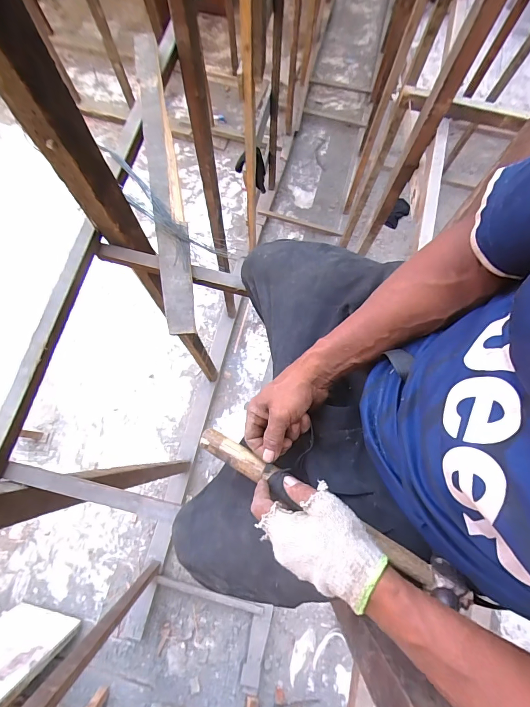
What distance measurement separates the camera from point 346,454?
0.445 metres

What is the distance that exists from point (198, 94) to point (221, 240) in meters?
0.599

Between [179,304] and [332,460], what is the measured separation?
45.1cm

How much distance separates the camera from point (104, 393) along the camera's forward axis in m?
2.568

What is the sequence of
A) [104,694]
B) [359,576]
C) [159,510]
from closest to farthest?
[359,576] → [159,510] → [104,694]

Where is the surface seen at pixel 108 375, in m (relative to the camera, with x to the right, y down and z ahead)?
(-1.161, 0.161, 2.605)

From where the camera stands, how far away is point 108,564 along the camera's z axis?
2175 mm

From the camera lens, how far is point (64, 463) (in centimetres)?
223.3

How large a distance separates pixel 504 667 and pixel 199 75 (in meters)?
1.253

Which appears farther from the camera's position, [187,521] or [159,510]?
[159,510]

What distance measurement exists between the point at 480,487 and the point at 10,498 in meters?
0.686

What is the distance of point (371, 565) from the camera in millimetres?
326

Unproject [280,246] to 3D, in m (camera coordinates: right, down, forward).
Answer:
(0.027, -0.186, 0.611)

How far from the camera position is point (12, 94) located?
0.444m

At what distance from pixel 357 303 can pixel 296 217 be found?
99.02 inches

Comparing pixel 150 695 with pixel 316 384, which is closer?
pixel 316 384

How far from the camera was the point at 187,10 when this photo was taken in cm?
82.5

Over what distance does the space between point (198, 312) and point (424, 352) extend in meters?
2.387

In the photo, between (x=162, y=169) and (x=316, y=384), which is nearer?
(x=316, y=384)

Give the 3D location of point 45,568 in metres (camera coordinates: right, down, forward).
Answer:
(-1.349, 1.322, 2.161)

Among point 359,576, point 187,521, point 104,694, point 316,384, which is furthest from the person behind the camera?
point 104,694

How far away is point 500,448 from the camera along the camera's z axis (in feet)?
0.795

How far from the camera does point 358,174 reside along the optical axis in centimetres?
229.6
